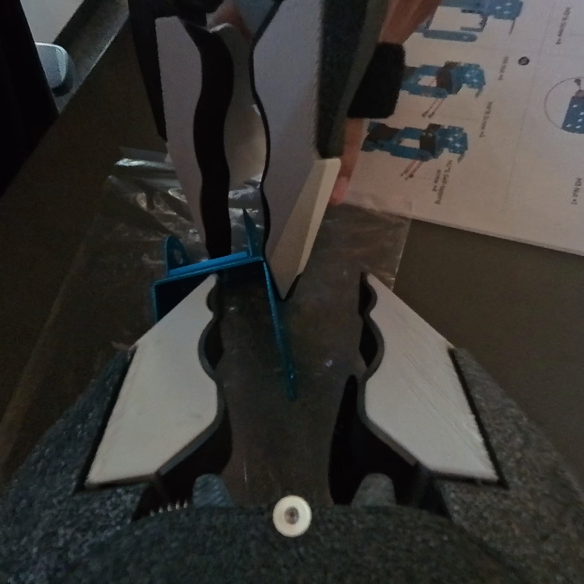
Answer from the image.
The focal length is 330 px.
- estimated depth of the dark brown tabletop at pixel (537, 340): 0.14 meters
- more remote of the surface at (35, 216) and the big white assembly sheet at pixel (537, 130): The surface at (35, 216)
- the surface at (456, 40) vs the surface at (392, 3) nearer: The surface at (392, 3)
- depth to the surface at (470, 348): 0.15 meters
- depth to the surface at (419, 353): 0.09 meters
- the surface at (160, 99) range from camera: 0.14 meters
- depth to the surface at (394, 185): 0.17 meters
